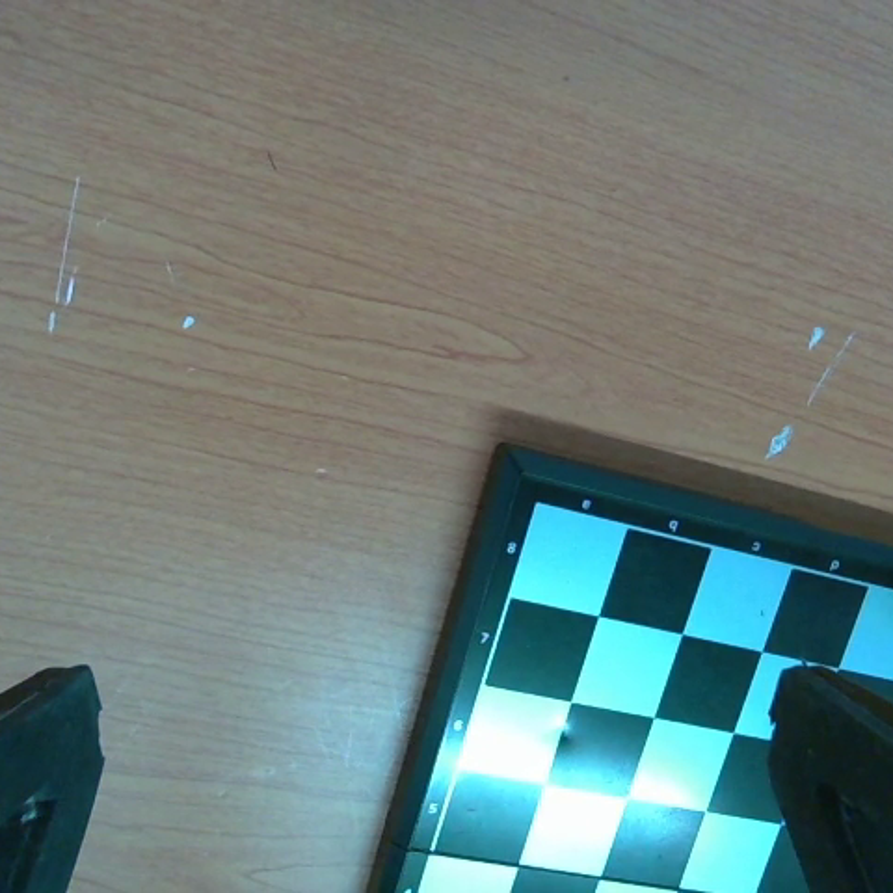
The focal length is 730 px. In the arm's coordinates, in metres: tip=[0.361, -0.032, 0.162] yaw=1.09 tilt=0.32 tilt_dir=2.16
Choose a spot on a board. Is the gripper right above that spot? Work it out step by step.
Board: at (633, 614)
Spot straight below the gripper: (363, 487)
Gap right in the picture ≈ 0.088 m
Gap up in the picture ≈ -0.044 m
Picture right, in the arm's axes = (cos(yaw), sin(yaw)) = (cos(1.09), sin(1.09)) = (0.462, 0.887)
Picture up, in the arm's axes = (-sin(yaw), cos(yaw)) = (-0.887, 0.462)
Move = gap right × picture right + gap up × picture up = 0.088 × (0.462, 0.887) + (-0.044) × (-0.887, 0.462) = (0.080, 0.058) m
Goal = tip + move = (0.361, -0.032) + (0.080, 0.058) = (0.441, 0.026) m
Distance to move = √(0.080² + 0.058²) = 0.099 m
Lined up (within 0.02 m)? 0.099 ≥ 0.02, so no
